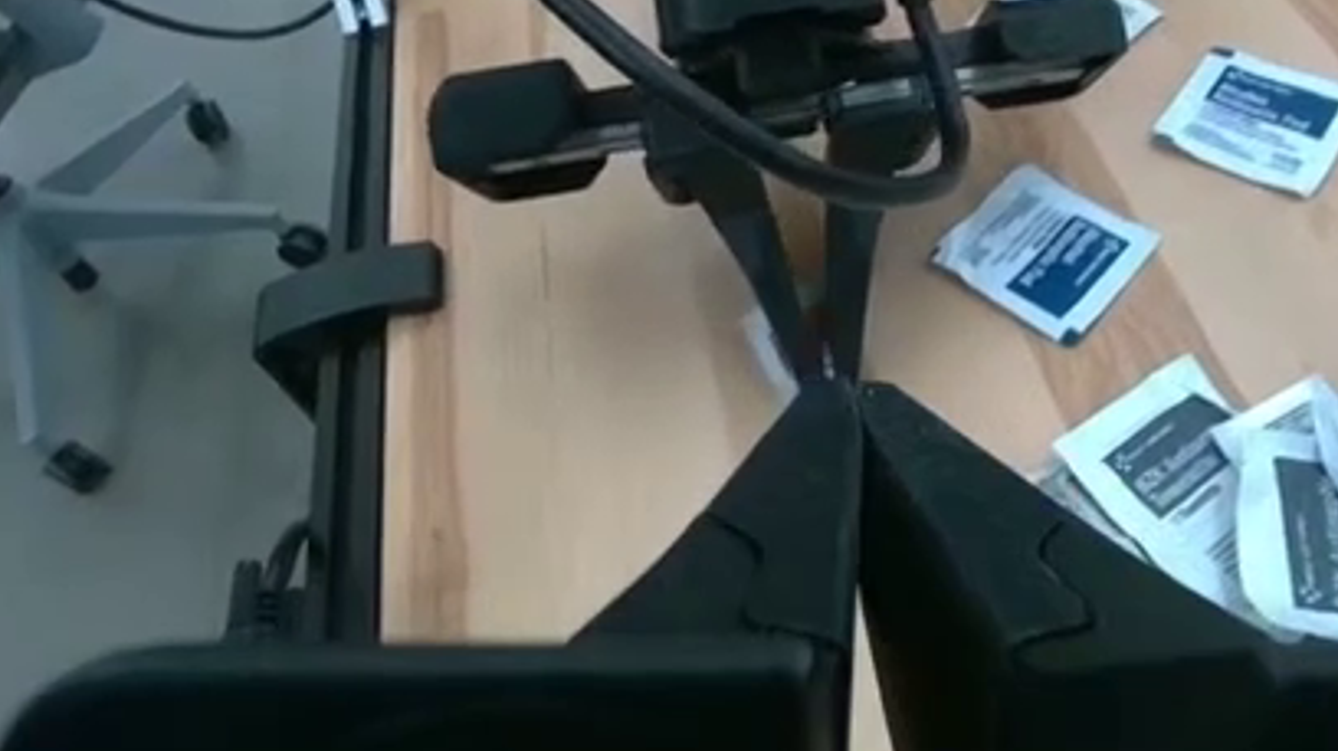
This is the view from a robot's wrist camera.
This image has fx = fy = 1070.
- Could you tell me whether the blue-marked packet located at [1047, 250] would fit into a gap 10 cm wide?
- Yes.
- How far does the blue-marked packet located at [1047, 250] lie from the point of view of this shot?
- 31.5 cm.
